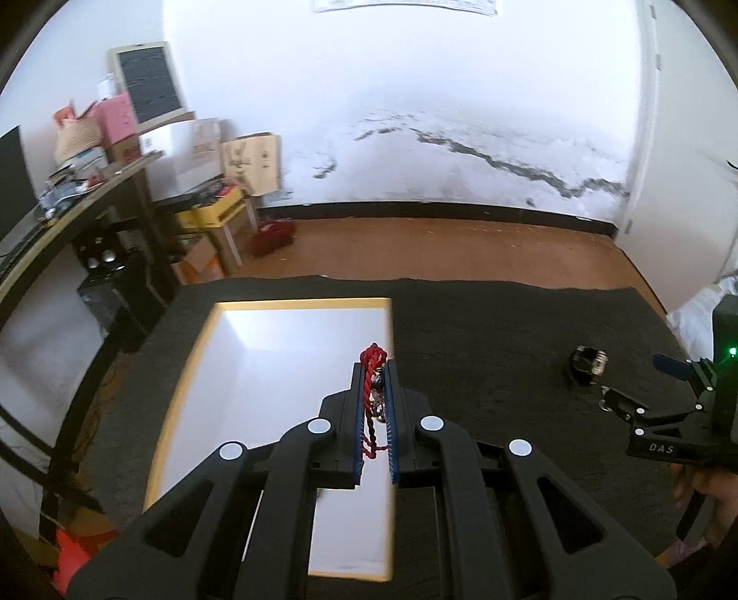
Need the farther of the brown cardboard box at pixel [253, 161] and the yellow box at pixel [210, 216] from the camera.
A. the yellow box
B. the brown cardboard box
B. the brown cardboard box
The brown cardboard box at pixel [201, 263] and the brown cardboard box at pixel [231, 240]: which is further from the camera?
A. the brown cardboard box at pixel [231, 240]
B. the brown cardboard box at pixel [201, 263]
A. the brown cardboard box at pixel [231, 240]
